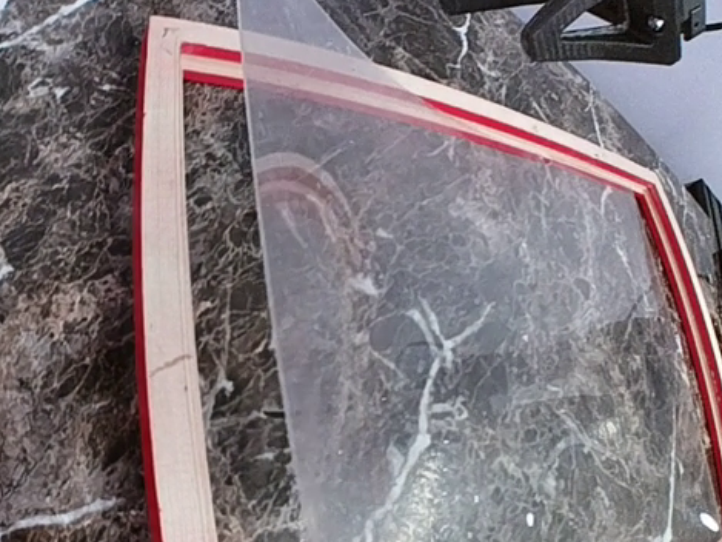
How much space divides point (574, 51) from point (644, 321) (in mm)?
231

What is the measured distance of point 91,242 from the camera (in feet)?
0.565

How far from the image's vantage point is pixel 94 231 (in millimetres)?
175

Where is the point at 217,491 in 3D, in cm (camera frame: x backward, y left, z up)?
(-16.0, 4.7, -7.3)

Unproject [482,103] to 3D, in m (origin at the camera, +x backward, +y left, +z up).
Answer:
(-0.311, -0.076, 0.103)

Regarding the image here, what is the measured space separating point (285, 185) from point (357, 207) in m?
0.036

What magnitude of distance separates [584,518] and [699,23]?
0.253 m

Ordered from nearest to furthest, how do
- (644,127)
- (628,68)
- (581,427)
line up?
(581,427)
(628,68)
(644,127)

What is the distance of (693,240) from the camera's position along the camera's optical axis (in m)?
0.481

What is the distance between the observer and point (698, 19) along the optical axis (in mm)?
195

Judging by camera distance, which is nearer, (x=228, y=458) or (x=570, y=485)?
(x=228, y=458)

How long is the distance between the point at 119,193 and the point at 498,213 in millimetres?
207

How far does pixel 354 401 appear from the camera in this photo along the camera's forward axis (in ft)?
0.662

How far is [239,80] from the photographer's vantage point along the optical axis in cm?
23.8

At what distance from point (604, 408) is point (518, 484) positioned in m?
0.093

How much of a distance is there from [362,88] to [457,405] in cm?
17.6

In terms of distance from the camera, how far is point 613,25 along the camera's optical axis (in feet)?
0.669

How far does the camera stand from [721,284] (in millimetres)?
489

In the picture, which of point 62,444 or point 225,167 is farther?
point 225,167

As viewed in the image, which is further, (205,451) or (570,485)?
(570,485)

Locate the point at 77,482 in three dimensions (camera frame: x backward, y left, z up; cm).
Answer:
(-13.7, 8.7, -6.5)

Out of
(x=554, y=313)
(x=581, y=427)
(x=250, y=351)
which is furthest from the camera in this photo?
(x=554, y=313)

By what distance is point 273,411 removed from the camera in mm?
182
